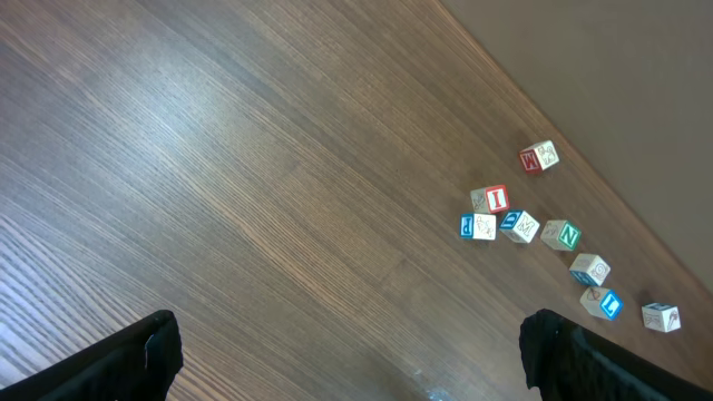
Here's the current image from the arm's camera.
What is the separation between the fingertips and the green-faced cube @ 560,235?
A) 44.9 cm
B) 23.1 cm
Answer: A)
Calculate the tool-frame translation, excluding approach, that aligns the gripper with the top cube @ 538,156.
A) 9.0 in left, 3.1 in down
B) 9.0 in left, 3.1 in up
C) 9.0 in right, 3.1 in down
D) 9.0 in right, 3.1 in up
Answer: C)
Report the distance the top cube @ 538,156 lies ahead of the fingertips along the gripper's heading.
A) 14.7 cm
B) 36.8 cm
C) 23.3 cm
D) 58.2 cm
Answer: B)
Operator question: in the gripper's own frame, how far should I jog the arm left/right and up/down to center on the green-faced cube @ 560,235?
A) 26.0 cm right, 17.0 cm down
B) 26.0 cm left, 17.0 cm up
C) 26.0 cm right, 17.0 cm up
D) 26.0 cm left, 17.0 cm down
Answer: A)
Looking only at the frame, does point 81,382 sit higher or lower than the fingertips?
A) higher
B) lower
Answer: B)
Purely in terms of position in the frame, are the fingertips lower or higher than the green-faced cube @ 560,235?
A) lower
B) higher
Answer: A)
